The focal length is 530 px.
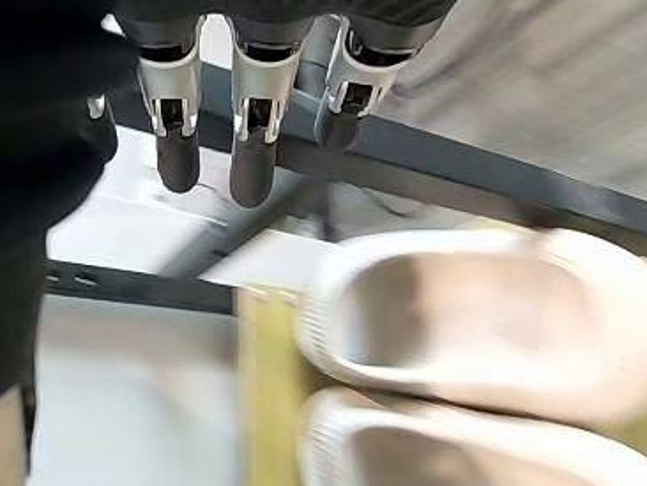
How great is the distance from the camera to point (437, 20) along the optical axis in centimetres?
9.4

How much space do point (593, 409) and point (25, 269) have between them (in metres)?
0.285

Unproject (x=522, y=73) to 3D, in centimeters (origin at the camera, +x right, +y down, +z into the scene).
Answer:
(28.5, -25.1, 84.0)

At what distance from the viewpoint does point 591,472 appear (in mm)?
276

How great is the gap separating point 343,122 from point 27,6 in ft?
0.396

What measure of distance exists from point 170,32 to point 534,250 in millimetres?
247

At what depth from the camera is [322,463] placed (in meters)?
0.307

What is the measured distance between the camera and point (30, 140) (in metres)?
0.049

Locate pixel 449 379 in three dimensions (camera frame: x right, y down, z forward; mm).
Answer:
(62, 69, 299)

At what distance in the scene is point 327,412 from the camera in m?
0.315

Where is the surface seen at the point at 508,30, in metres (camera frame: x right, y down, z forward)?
(0.277, -0.327, 0.866)

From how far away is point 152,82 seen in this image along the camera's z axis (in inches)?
4.75

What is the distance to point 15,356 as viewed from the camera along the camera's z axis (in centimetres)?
5.8

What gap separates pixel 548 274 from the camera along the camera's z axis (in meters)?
0.299

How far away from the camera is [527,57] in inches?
32.95
